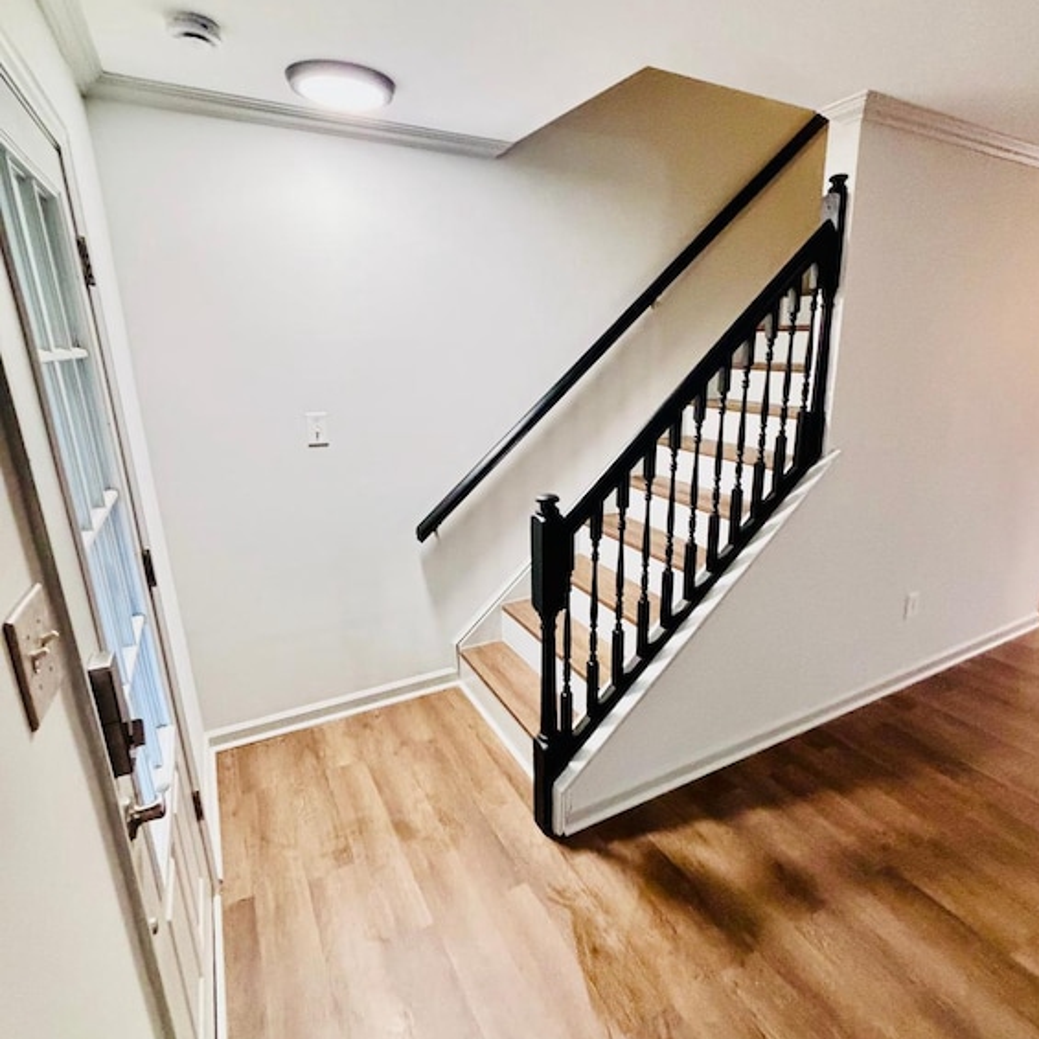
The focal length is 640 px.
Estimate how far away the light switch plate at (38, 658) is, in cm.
62.6
